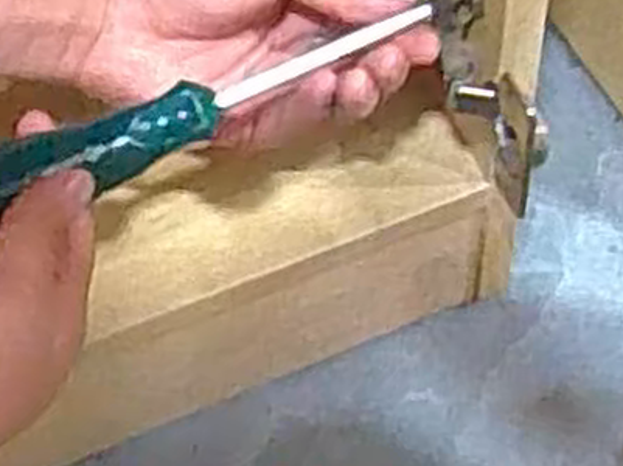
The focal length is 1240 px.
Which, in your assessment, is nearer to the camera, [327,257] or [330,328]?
[327,257]

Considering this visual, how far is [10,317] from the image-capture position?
13.36 inches

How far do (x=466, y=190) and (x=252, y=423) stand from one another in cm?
14.5

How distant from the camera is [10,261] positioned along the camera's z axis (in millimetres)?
351

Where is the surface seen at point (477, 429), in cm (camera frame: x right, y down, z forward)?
(7.4, 8.8, 55.0)

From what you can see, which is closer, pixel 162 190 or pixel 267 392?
pixel 162 190

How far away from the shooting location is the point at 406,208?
494 millimetres

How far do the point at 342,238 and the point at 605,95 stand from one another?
0.22 m

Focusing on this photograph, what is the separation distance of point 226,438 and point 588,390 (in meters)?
0.17

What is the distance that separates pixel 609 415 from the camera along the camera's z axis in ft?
1.81

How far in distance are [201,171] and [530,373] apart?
18.0 cm

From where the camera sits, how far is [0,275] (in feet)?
1.14

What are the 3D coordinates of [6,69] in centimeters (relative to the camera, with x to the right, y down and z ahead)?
(-10.1, -5.5, 42.5)

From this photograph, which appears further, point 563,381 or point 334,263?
point 563,381

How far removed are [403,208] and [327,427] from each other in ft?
0.38

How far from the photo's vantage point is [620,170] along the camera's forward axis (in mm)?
621

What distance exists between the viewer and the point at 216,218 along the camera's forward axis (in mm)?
501

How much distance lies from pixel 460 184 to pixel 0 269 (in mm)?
212

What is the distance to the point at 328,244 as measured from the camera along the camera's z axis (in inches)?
19.33

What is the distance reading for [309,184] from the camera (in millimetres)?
504

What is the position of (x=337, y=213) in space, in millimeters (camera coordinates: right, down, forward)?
(11, -8, 497)
